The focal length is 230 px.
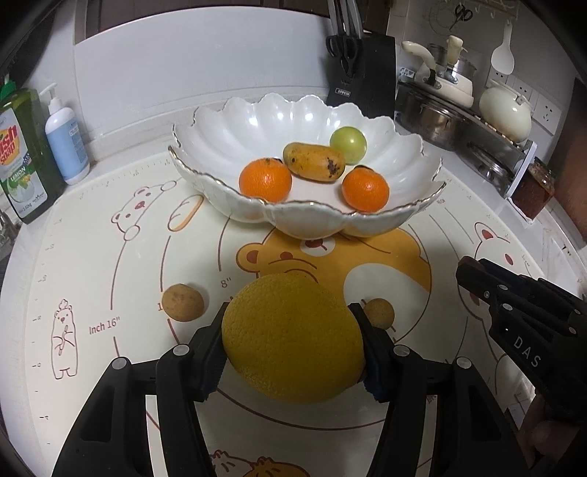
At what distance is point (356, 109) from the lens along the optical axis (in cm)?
28.6

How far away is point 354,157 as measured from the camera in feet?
0.84

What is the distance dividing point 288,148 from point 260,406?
0.24 metres

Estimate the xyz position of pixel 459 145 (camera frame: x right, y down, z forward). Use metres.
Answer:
(0.467, -0.289, 0.447)

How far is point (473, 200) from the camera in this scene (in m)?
0.29

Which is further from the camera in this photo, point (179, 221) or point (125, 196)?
point (125, 196)

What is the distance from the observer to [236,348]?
0.08m

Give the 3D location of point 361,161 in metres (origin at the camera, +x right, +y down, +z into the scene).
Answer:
(0.096, -0.119, 0.280)

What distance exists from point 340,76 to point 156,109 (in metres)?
0.37

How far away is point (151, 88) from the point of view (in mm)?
264

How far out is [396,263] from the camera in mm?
187

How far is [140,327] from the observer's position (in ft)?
0.42

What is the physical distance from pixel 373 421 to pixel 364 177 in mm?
196

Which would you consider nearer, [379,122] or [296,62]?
[379,122]

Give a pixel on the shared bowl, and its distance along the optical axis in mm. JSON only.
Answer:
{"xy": [308, 219], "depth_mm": 127}

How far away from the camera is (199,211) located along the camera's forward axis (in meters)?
0.21

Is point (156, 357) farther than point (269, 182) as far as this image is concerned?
No

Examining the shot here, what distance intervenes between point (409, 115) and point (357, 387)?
621 millimetres
